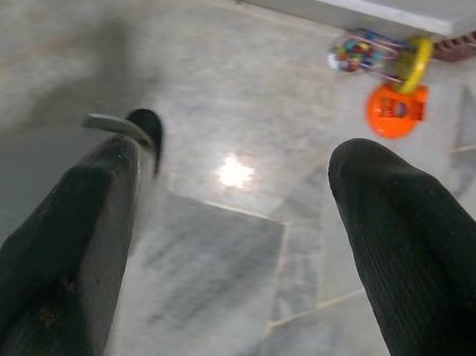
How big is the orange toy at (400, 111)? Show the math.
True size ≈ 8.6 cm
Edges: (367, 110), (424, 113)
Apparent size = √((424 - 367)² + (113 - 110)²) = 57 px
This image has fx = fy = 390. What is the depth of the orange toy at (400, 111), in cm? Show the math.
Distance from the camera = focal length × true size / apparent size = 390 × 8.6 / 57 = 58.8 cm
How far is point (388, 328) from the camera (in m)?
0.074
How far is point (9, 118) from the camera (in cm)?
62.2
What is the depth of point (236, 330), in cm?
64.2
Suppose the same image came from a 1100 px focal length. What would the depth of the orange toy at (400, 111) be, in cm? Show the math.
Distance from the camera = focal length × true size / apparent size = 1100 × 8.6 / 57 = 166.0 cm
